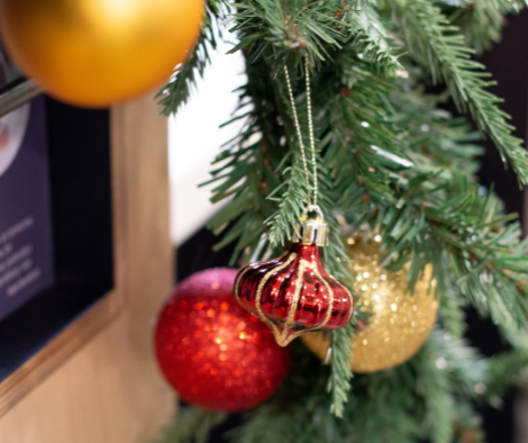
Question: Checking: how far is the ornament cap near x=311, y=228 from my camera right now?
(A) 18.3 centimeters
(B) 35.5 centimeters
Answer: B

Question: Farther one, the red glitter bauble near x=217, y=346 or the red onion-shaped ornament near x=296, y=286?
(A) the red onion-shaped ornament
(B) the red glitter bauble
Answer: B

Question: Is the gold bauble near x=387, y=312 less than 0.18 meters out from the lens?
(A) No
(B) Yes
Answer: A

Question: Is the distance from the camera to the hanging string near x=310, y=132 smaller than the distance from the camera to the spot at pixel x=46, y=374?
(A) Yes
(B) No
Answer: A

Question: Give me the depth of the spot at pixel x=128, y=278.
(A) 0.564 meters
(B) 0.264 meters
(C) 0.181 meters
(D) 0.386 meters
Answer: A

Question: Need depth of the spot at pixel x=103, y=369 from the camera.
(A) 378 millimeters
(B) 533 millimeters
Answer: B

